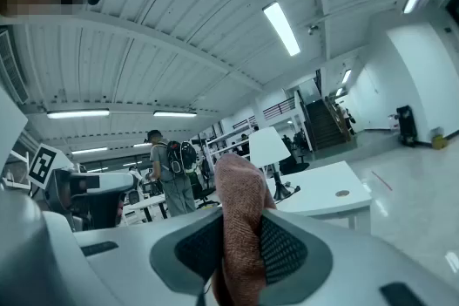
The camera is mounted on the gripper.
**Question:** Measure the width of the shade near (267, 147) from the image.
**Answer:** 17.1 centimeters.

